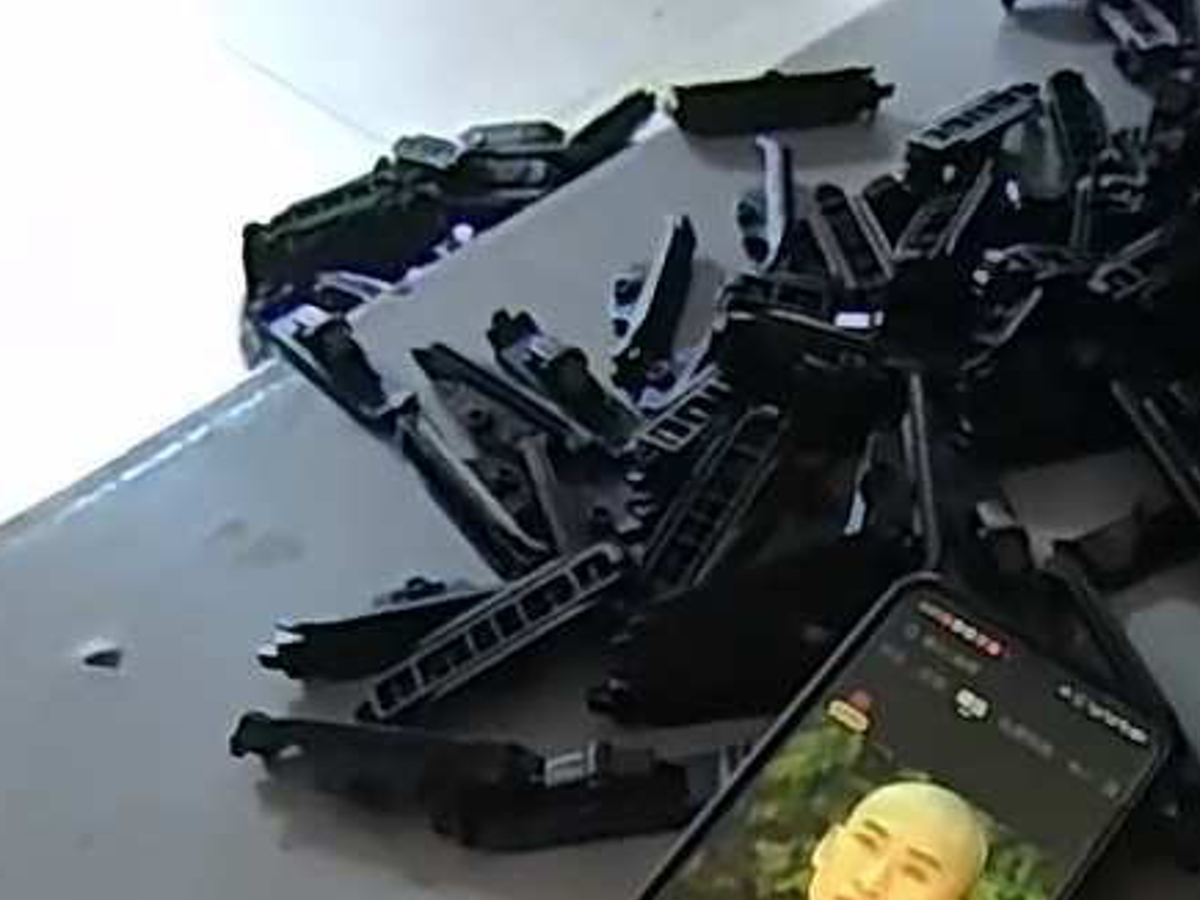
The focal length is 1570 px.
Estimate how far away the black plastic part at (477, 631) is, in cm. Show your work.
Opposite edges: (356, 712), (626, 551)
Physical size ≈ 8.2 cm
Apparent size = √((626 - 356)² + (712 - 551)²) = 314 px
Distance from the camera = focal length × physical size / apparent size = 1570 × 8.2 / 314 = 41.0 cm
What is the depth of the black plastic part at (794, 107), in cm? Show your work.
Opposite edges: (668, 114), (894, 86)
Physical size ≈ 8.4 cm
Apparent size = √((894 - 668)² + (114 - 86)²) = 228 px
Distance from the camera = focal length × physical size / apparent size = 1570 × 8.4 / 228 = 57.8 cm
